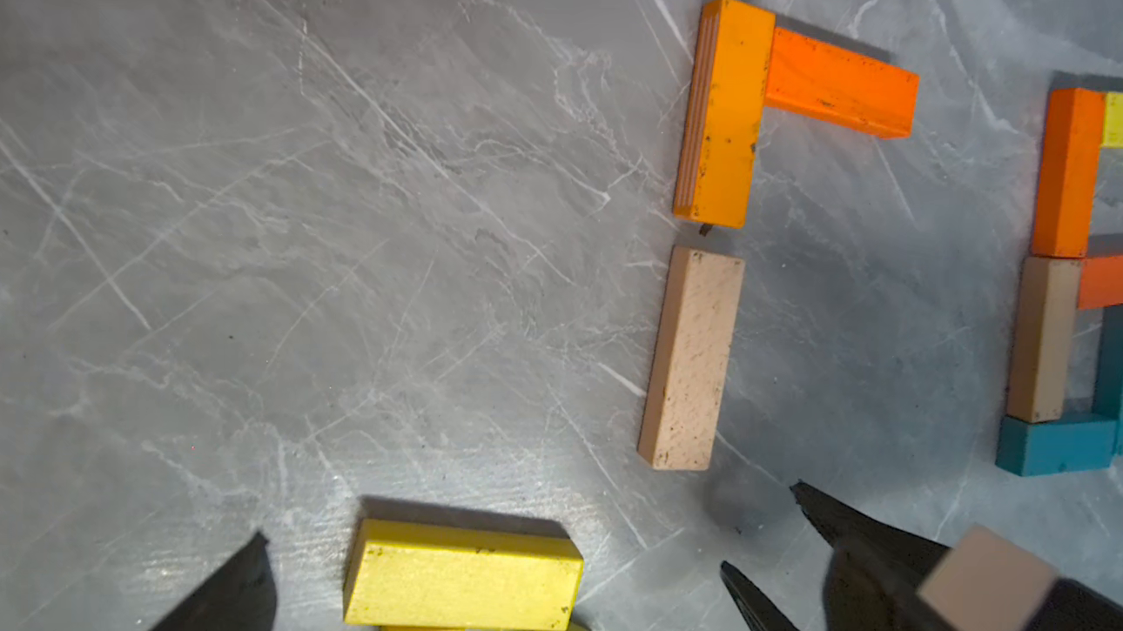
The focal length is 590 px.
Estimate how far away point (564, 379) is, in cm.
24.3
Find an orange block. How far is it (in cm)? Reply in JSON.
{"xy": [1074, 124], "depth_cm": 32.7}
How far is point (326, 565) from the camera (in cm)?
21.7
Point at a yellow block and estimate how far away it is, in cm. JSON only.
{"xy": [425, 573], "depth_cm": 21.6}
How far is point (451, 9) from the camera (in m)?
0.213
